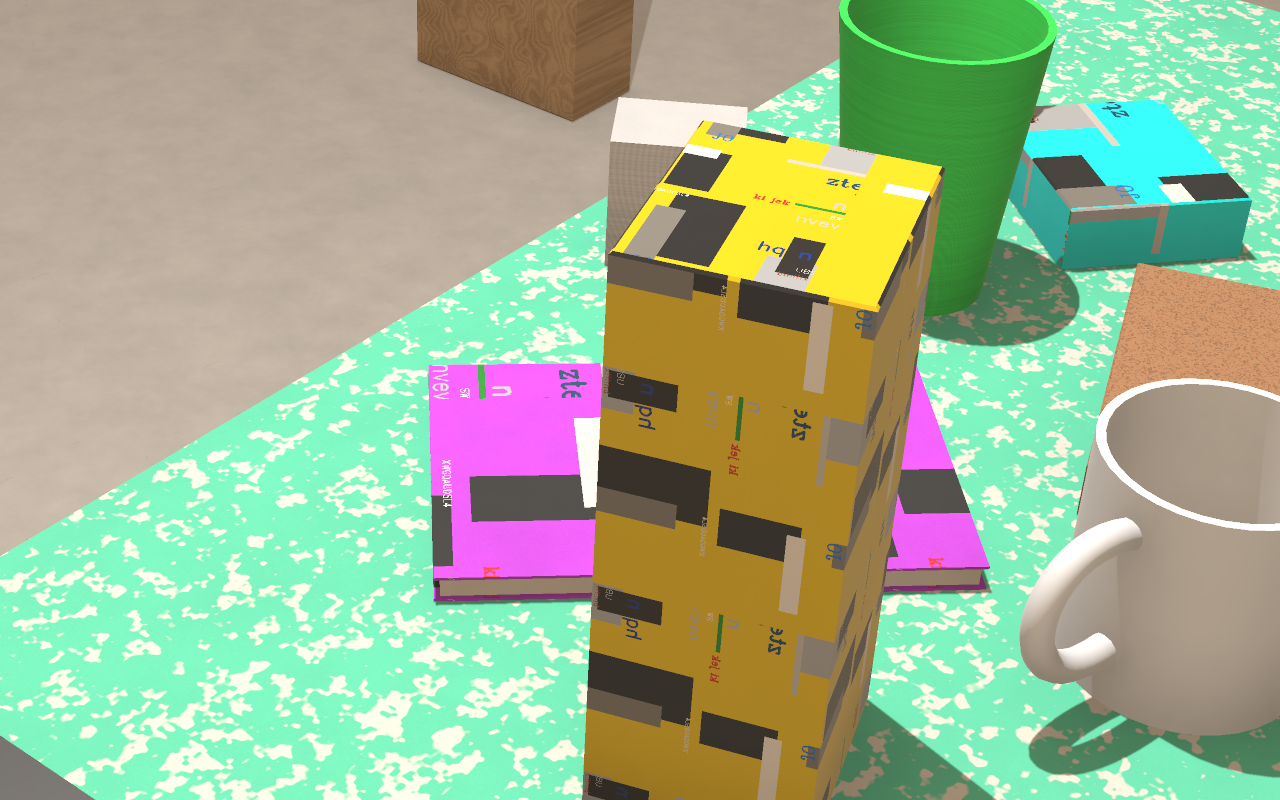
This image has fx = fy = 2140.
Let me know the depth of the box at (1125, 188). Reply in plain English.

Maybe 85.0 cm.

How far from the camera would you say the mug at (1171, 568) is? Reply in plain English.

60.0 cm from the camera.

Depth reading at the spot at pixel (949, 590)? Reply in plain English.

I'd say 67.9 cm.

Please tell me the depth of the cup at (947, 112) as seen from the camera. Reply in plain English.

Roughly 75.5 cm.

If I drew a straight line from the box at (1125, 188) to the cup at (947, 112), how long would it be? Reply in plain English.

Around 12.8 cm, point to point.

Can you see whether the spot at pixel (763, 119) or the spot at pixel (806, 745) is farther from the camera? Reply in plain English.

The farther one is the spot at pixel (763, 119).

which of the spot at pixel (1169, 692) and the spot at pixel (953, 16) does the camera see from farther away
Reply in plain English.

The spot at pixel (953, 16) lies farther out.

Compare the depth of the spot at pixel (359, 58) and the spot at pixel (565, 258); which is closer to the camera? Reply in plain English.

the spot at pixel (565, 258)

